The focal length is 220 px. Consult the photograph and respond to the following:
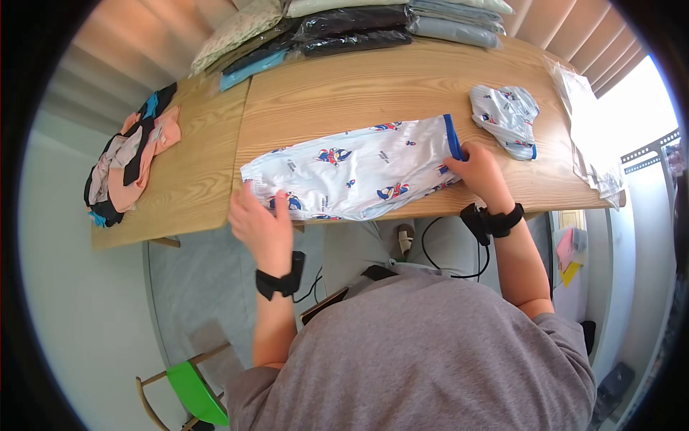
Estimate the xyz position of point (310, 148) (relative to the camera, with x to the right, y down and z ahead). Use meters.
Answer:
(-0.081, -0.135, 0.374)

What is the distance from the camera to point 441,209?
35.7 centimetres

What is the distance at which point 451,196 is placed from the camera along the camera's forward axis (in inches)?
13.89

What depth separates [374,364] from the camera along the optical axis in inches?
6.65

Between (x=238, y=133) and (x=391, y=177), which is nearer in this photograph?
(x=391, y=177)

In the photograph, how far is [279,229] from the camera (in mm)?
306

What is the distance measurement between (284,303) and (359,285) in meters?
0.197

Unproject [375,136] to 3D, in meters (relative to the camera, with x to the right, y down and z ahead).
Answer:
(0.034, -0.154, 0.366)

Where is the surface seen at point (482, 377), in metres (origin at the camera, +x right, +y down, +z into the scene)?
(0.104, 0.127, 0.127)

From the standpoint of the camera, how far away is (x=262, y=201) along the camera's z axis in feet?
1.127

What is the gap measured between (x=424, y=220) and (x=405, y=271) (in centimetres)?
22.9

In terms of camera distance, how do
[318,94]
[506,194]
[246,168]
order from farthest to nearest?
[318,94]
[246,168]
[506,194]

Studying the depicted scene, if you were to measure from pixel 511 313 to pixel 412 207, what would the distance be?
0.225 meters

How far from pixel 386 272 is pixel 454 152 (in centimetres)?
26.6

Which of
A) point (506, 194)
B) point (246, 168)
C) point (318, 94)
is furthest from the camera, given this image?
point (318, 94)

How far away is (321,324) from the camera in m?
0.221

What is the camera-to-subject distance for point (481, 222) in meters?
0.305

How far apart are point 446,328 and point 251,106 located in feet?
1.778

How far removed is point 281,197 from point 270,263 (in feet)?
0.335

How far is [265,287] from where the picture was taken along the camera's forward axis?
0.961 feet

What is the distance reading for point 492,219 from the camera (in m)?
0.284

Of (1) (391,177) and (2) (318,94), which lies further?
(2) (318,94)
